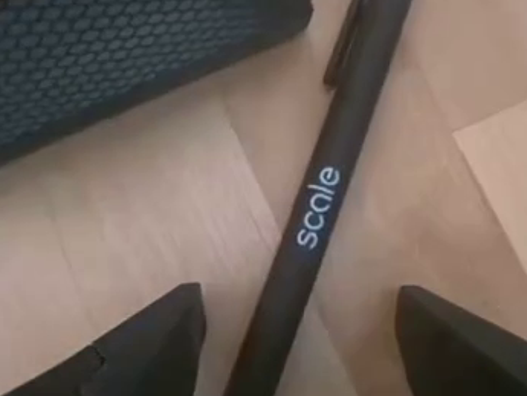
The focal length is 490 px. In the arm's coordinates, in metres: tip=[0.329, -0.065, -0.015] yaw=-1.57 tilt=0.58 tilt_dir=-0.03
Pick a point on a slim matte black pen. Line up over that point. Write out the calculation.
Slim matte black pen: at (304, 239)
Where the gripper would land: (301, 321)
Gap right in the image ≈ -0.001 m
Gap up in the image ≈ 0.016 m
Image right, in the arm's axes = (cos(yaw), sin(yaw)) = (cos(-1.57), sin(-1.57)) = (0.001, -1.000)
Image up, in the arm's axes = (-sin(yaw), cos(yaw)) = (1.000, 0.001)
Move = gap right · image right + gap up · image up = -0.001 · (0.001, -1.000) + 0.016 · (1.000, 0.001) = (0.016, 0.001) m
Target = tip + move = (0.329, -0.065) + (0.016, 0.001) = (0.345, -0.064) m
Distance to move = √(0.016² + 0.001²) = 0.016 m
Lined up before the move (within 0.02 m)? 0.016 < 0.02, so yes
